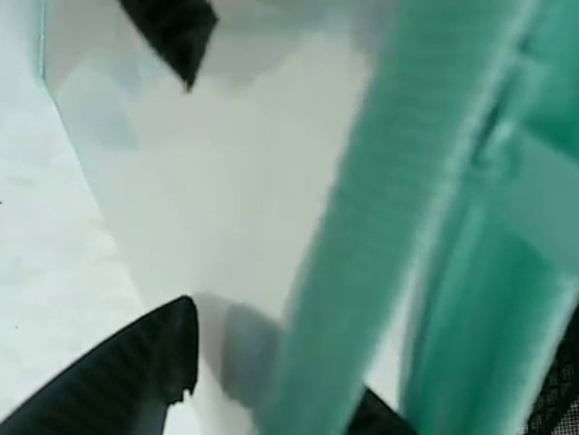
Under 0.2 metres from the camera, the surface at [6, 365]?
no
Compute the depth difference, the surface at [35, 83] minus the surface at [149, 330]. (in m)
That's about 0.117 metres.
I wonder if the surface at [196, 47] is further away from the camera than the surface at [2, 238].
no
